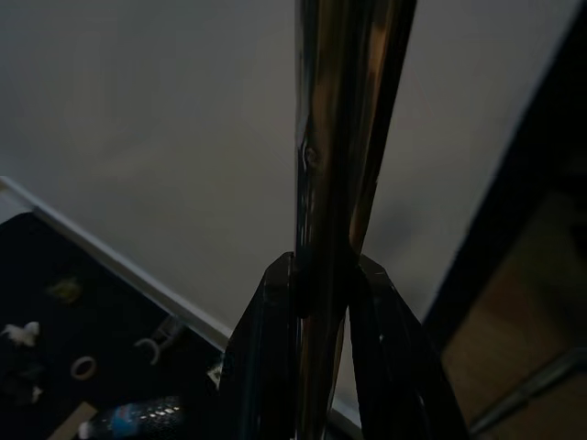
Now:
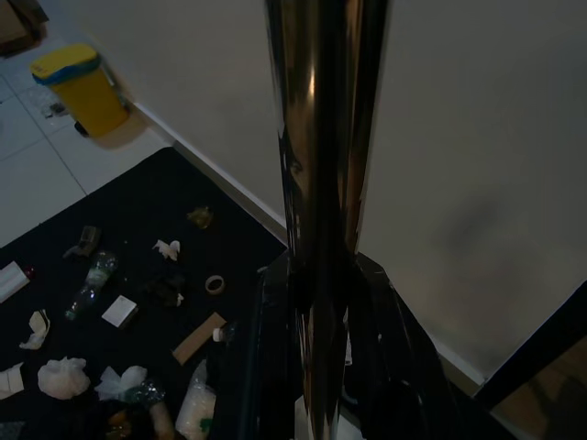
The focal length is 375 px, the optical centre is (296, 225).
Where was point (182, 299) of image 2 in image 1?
[39, 393]
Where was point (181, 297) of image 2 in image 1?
[38, 391]
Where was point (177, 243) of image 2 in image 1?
[35, 324]
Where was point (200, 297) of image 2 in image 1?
[64, 387]
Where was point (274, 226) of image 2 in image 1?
[157, 295]
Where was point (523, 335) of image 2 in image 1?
hidden
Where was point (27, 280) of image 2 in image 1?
out of view
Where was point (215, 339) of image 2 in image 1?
[83, 436]
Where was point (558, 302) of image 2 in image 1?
hidden
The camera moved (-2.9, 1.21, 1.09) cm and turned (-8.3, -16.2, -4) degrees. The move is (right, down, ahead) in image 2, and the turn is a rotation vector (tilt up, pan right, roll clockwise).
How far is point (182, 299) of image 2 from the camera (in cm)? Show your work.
Same point in image 1: (39, 393)
Lens distortion: small
With the camera's turn undone = (39, 393) rotated by (8.3, 16.2, 4) degrees = (173, 302)
Shift in x = 173 - 182 = -9 px, too small to triangulate
Estimated depth ~ 95.7 cm
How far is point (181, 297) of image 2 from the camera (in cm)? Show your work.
Same point in image 1: (38, 391)
Lens distortion: small
With the camera's turn undone = (38, 391) rotated by (8.3, 16.2, 4) degrees = (172, 301)
Shift in x = 172 - 181 = -9 px, too small to triangulate
Estimated depth ~ 95.5 cm
